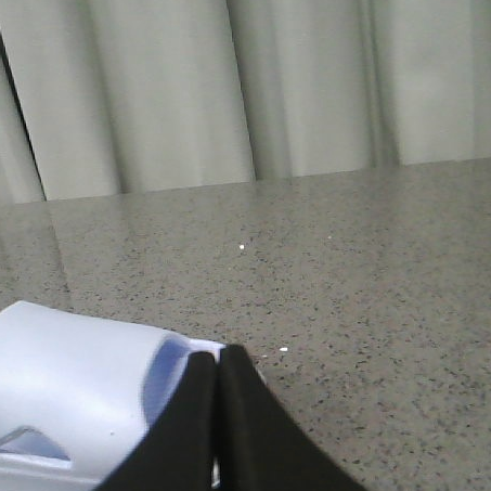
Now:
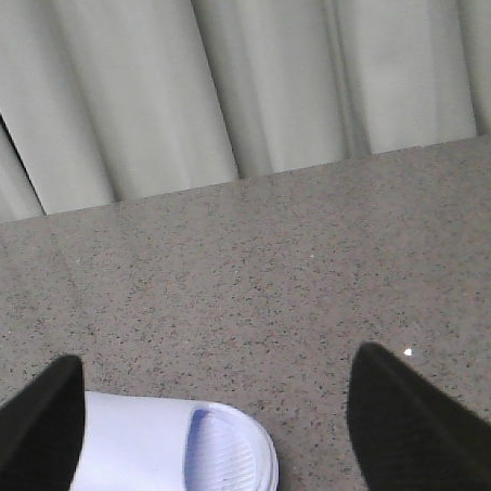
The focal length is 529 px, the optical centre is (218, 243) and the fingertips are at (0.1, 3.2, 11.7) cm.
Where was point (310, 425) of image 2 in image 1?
[315, 381]
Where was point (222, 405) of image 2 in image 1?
[205, 342]
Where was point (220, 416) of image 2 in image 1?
[200, 349]
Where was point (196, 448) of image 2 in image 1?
[164, 374]
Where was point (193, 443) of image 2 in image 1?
[160, 368]
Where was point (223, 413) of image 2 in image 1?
[205, 346]
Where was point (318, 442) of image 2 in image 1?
[323, 399]
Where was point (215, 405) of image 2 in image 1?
[196, 341]
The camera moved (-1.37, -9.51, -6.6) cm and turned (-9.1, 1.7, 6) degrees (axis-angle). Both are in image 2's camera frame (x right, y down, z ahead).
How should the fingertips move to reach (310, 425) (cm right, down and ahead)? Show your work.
In image 1: (315, 381)
Lens distortion: small
Without the rotation = (315, 381) rotated by (9.1, -1.7, -6) degrees = (306, 284)
Shift in y = 284 - 425 = -141 px
Pixels from centre = 284 - 243 = 41 px
Depth = (focal length * move down - pixels from centre * move ahead) / shift = (529 * (-9.51) - 41 * (-6.6)) / (-141) = (-5030.79 - (-270.6)) / (-141) = -4760.19 / (-141) = 33.8 cm
Right of the camera: about 5.8 cm
Down from the camera: about 11.5 cm
From the fingertips = (right, down, depth) - fingertips = (5.8, 11.5, 33.8) - (0.1, 3.2, 11.7) = (5.7, 8.3, 22.1) cm
Between the fingers? no
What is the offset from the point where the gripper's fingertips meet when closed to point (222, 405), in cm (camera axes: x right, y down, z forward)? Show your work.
In image 1: (205, 342)
Lens distortion: small
Without the rotation = (205, 342) rotated by (9.1, -1.7, -6) degrees = (196, 259)
Shift in y = 259 - 405 = -146 px
Pixels from centre = 259 - 243 = 16 px
Depth = (focal length * move down - pixels from centre * move ahead) / shift = (529 * (-9.51) - 16 * (-6.6)) / (-146) = (-5030.79 - (-105.6)) / (-146) = -4925.19 / (-146) = 33.7 cm
Right of the camera = (x - centre x) * depth / focal length = (222 - 218) * 33.7 / 529 = 0.3 cm
Down from the camera = (y - centre y) * depth / focal length = (405 - 243) * 33.7 / 529 = 10.3 cm
From the fingertips = (right, down, depth) - fingertips = (0.3, 10.3, 33.7) - (0.1, 3.2, 11.7) = (0.2, 7.1, 22.0) cm
Between the fingers? no
